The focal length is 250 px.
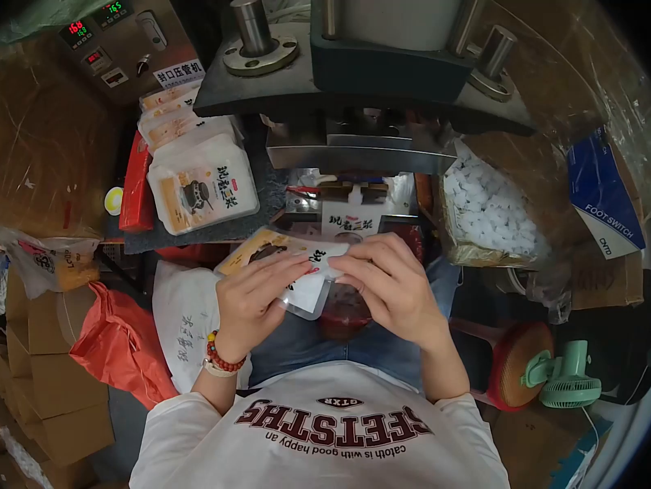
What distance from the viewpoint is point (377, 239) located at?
0.718 feet

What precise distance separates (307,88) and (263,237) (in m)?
0.244

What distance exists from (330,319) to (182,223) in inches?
14.17

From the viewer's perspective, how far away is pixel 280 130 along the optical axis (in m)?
0.233

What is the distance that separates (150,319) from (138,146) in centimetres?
41.5

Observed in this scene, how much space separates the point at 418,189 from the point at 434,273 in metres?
0.238

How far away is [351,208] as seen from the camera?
0.372 m

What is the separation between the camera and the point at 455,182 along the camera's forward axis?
37.5 cm

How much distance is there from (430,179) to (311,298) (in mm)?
308

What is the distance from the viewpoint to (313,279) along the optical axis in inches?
9.78

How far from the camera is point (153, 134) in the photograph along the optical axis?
344mm

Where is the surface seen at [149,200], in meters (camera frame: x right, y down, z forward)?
(-0.321, -0.084, 0.373)

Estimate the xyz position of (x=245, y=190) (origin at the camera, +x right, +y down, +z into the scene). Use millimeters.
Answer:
(-129, -89, 389)

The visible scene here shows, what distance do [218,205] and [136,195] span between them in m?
0.170

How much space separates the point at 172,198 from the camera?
14.55 inches

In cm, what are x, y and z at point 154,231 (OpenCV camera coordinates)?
(-31.7, -2.7, 38.8)

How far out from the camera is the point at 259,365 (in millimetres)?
440

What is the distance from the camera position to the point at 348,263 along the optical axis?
0.220 m
